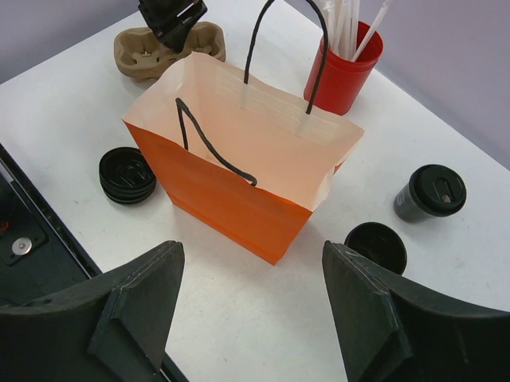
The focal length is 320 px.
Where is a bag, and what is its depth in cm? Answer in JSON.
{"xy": [257, 159], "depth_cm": 43.9}
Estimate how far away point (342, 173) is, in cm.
60.3
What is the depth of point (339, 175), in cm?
60.1
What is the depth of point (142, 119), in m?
0.324
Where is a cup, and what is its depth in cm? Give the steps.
Location: (434, 192)
Edge pixels: (424, 166), (433, 216)
Span in pixels = sqrt((433 - 424)^2 + (216 - 166)^2) = 51 px
Actual span ≈ 8.1 cm
Distance from the camera = focal length * actual span / span in pixels = 320 * 8.1 / 51 = 50.8 cm
